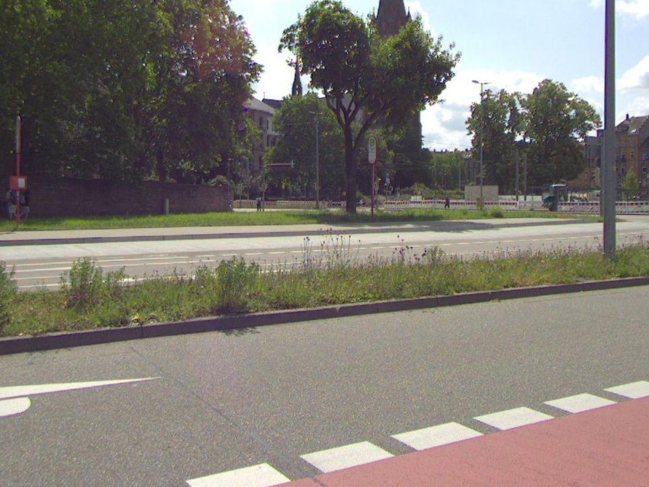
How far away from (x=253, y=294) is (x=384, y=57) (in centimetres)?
2775

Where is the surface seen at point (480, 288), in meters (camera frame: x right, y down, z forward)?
(2.04, 0.55, 9.23)

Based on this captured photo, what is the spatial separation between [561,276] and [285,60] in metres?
27.0

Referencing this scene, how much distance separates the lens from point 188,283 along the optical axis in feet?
26.2

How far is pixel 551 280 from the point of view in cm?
1015

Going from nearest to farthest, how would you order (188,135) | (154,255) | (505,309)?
(505,309), (154,255), (188,135)

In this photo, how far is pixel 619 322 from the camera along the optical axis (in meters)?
7.76

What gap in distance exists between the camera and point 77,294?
7.00 metres

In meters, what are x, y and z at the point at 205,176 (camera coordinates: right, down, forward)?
(-11.69, -6.20, 63.16)

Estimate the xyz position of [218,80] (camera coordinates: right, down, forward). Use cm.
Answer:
(-821, -1201, 4932)

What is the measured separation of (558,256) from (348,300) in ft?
18.5

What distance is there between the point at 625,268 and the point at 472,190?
69.9 meters

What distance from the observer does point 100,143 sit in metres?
37.9

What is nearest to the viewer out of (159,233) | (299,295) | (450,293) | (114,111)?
(299,295)

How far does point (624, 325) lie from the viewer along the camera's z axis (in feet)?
25.3

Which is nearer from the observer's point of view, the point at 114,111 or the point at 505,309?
the point at 505,309

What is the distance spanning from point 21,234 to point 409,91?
71.7 feet

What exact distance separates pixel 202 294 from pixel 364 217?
21427 millimetres

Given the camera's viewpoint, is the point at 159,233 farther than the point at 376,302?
Yes

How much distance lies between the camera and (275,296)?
7664 mm

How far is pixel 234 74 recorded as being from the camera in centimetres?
4512

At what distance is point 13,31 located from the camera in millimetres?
28571

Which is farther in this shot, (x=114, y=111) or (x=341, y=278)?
(x=114, y=111)
